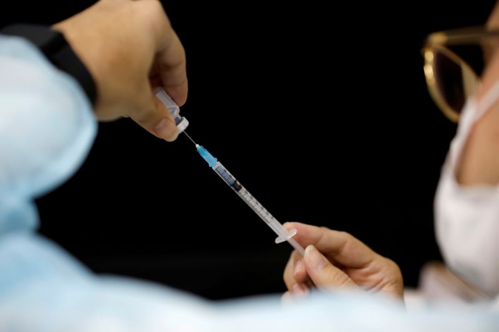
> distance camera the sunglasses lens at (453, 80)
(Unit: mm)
651 mm
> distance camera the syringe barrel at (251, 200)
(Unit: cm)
54.5 cm
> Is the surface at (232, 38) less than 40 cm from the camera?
No
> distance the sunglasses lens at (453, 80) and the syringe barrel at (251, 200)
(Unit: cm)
21.1 cm
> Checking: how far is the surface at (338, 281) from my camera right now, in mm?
498 mm
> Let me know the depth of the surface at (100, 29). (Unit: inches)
17.6 in
